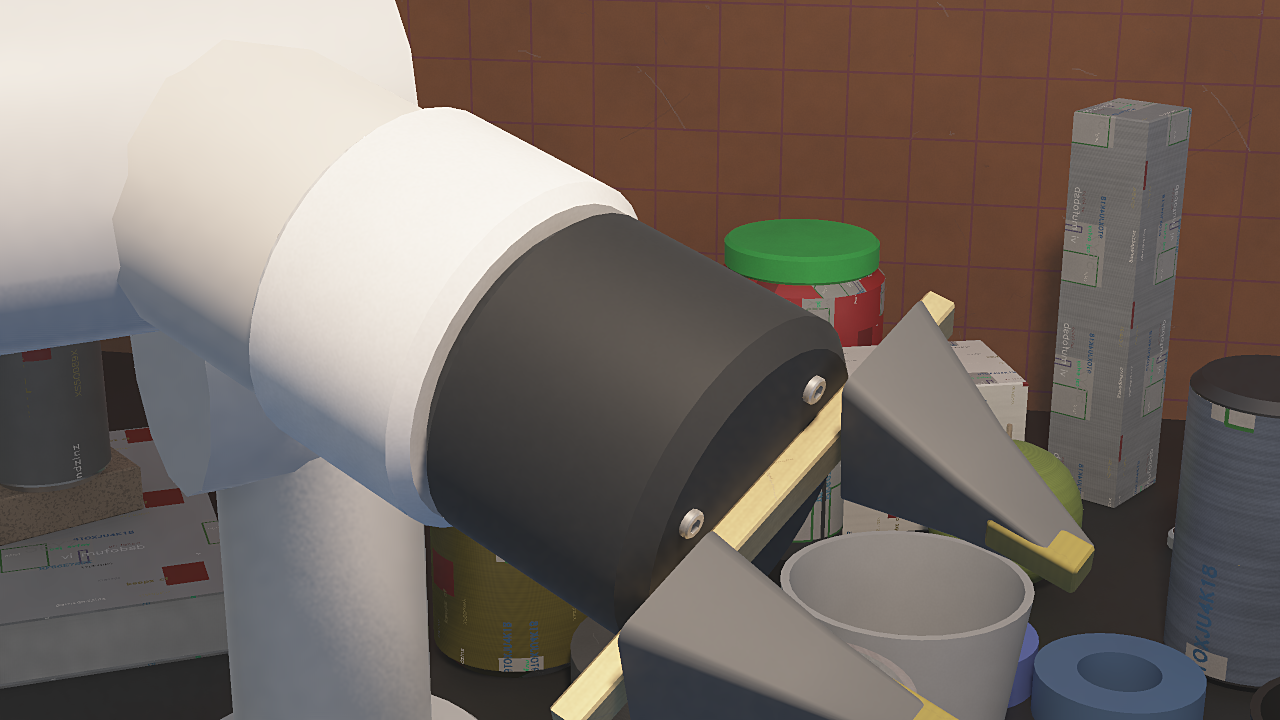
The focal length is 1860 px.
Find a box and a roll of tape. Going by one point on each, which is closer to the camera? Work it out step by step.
Box: at (1117, 294), depth ≈ 88.0 cm
Roll of tape: at (1115, 666), depth ≈ 73.1 cm
Depths: 73.1 < 88.0
Closer: roll of tape
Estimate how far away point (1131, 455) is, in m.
0.912
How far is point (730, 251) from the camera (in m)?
0.945
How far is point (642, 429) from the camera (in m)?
0.294
